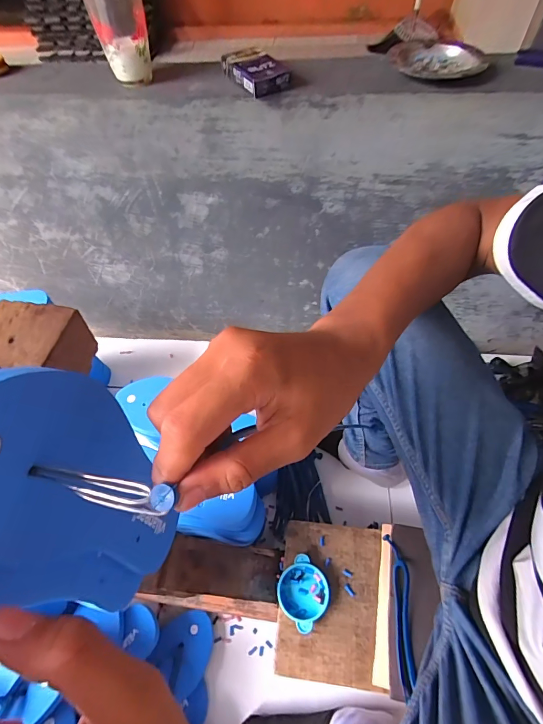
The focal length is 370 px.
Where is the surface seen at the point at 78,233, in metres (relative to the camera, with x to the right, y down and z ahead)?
(-0.349, -0.231, 0.666)

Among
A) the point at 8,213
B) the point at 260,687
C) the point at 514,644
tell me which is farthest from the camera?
the point at 8,213

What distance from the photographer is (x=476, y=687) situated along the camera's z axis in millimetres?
345

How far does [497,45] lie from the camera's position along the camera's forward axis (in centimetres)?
136.0

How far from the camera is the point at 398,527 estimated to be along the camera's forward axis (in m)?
0.554

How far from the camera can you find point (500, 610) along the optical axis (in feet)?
1.129

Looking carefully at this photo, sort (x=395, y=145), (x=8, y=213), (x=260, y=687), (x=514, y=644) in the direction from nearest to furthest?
(x=514, y=644)
(x=395, y=145)
(x=260, y=687)
(x=8, y=213)

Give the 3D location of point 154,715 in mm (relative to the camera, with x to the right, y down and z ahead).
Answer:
(-41, 124, 129)

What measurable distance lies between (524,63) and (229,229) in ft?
1.456

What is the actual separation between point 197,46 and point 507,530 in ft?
7.448

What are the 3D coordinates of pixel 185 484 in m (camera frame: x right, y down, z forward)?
(-0.037, 0.052, 0.158)

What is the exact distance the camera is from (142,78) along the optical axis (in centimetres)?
48.3

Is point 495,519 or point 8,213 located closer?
point 495,519

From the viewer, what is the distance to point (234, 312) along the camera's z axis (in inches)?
32.21

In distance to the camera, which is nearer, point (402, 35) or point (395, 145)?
point (395, 145)

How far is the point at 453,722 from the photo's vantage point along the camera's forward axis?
1.047 feet

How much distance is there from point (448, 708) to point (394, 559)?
19.1cm

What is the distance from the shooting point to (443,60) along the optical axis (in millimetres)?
467

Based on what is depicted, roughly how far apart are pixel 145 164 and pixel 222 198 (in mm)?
119

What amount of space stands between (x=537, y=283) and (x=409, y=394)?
15.3cm

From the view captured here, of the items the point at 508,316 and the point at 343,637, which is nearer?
the point at 343,637

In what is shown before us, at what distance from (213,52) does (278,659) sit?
2.360 m

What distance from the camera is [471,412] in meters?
0.383
